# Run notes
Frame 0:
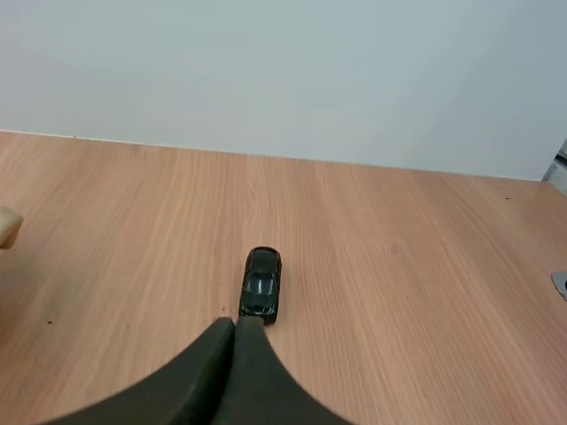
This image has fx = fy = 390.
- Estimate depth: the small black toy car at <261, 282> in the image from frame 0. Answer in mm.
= 277
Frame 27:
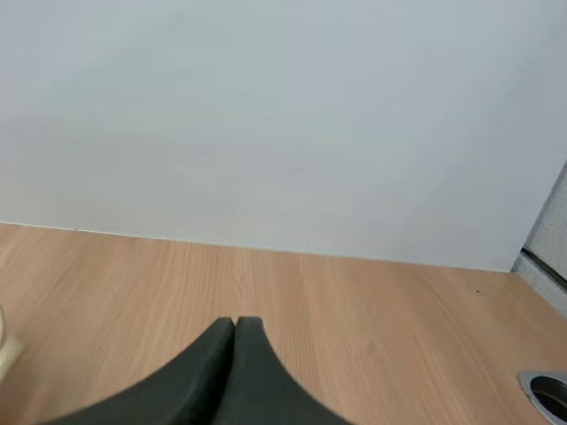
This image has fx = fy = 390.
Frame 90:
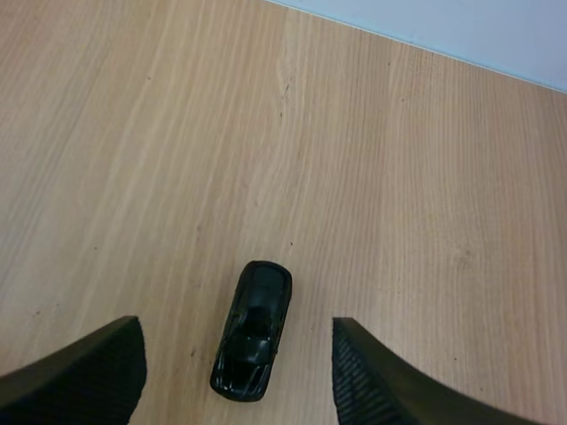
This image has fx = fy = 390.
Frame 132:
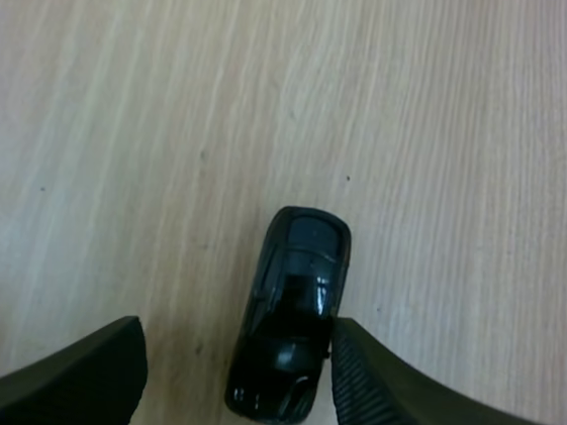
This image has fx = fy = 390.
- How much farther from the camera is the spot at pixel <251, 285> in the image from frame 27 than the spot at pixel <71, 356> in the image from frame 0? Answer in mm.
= 217
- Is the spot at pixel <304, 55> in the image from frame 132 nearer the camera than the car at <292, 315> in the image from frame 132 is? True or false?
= False
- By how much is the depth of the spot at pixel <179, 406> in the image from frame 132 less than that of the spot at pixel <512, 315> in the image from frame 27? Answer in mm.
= 351
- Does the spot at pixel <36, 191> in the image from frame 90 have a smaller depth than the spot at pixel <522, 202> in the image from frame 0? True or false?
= True
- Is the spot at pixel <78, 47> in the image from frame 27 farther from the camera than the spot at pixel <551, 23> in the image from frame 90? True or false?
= True
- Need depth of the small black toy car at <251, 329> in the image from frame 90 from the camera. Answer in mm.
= 182
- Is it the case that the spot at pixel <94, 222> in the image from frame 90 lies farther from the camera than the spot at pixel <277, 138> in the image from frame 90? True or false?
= False
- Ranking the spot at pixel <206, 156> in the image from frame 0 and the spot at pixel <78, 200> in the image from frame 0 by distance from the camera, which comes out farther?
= spot at pixel <206, 156> in the image from frame 0
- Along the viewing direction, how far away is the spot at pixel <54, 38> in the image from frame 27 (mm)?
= 392
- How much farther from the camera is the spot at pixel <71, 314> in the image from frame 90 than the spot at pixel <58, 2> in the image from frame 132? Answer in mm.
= 48
